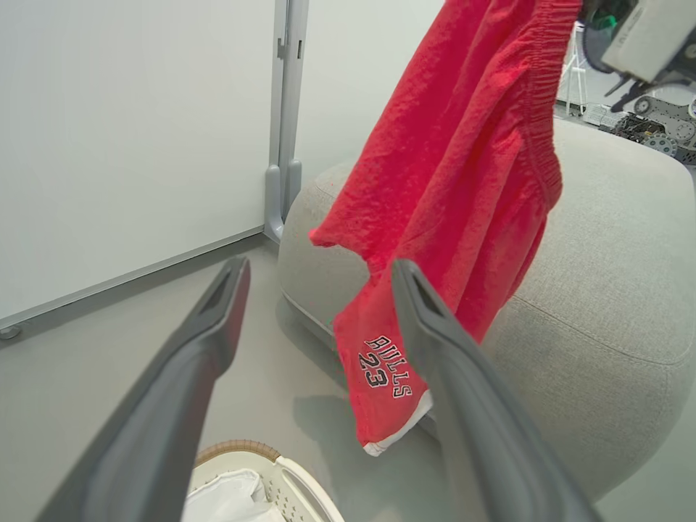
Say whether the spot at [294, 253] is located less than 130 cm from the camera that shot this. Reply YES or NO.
YES
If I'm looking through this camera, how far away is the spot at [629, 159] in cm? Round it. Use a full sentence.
The camera is separated from the spot at [629, 159] by 85 cm.
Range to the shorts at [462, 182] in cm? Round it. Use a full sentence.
The z-distance from the camera to the shorts at [462, 182] is 24 cm.
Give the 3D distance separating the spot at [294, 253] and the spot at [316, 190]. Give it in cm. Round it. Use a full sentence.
The segment joining the spot at [294, 253] and the spot at [316, 190] has a length of 11 cm.
